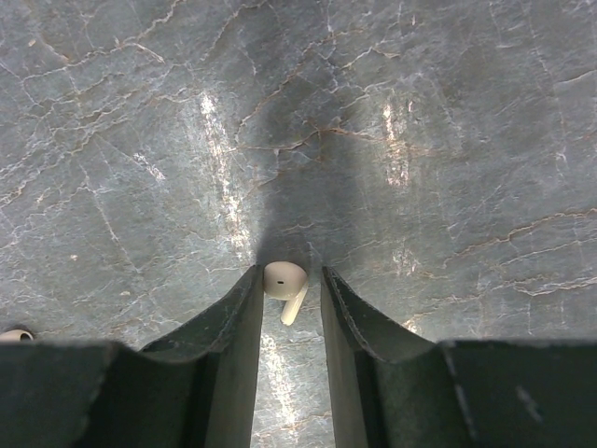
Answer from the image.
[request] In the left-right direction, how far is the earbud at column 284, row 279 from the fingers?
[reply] 0.3 cm to the left
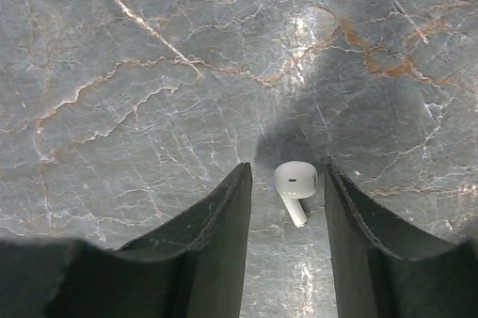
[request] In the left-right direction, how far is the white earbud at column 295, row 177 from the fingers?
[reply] 0.3 cm to the right
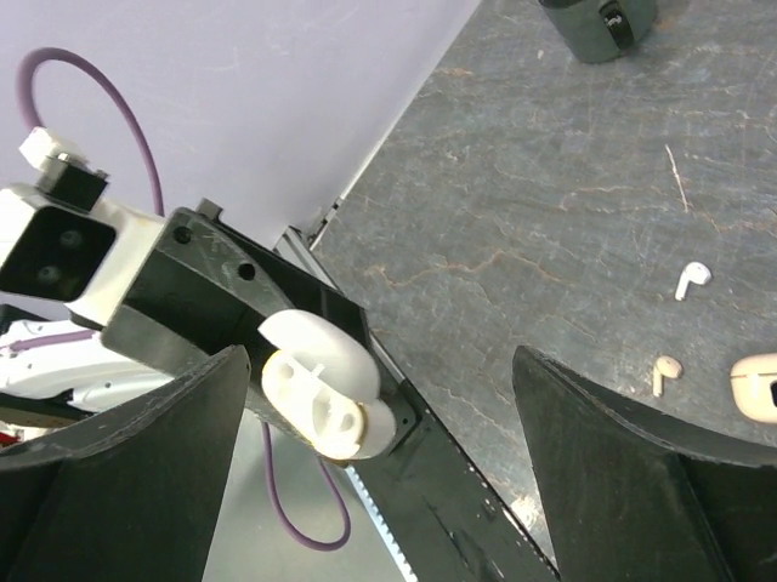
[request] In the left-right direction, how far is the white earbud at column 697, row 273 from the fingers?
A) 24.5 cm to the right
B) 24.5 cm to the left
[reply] A)
